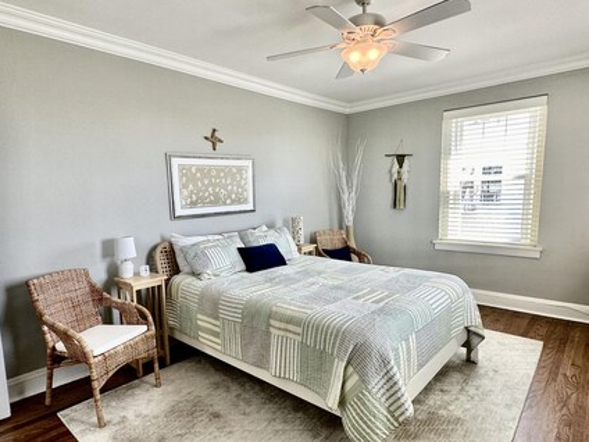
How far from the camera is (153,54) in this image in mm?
3275

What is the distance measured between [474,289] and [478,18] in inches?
119

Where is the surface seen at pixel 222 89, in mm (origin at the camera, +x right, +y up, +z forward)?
(-765, 1372, 3928)

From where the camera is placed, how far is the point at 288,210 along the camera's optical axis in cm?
476

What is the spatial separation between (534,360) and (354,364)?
81.1 inches

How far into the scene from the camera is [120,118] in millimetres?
3120

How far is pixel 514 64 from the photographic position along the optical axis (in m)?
3.90

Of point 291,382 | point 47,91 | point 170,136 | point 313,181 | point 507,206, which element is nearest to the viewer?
point 291,382

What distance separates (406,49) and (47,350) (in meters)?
3.22

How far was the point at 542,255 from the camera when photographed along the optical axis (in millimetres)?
4086

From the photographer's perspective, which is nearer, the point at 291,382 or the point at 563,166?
the point at 291,382

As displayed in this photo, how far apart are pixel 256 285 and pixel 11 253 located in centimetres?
177

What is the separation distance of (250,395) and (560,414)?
2.04 metres

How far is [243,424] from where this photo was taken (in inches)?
88.9

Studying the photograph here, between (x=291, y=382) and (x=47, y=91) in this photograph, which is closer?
(x=291, y=382)

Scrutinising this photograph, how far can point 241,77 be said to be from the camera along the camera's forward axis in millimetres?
4003

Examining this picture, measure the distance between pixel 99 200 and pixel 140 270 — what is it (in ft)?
2.21

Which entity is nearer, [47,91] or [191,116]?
[47,91]

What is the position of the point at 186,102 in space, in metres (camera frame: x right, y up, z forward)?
(-1.05, 1.14, 3.59)

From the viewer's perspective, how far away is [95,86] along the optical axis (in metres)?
2.96

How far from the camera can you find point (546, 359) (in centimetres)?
310

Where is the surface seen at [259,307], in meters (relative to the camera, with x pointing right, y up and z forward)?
(-0.25, -0.60, 2.47)

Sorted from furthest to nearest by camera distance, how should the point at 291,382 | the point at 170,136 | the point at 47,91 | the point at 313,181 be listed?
the point at 313,181, the point at 170,136, the point at 47,91, the point at 291,382
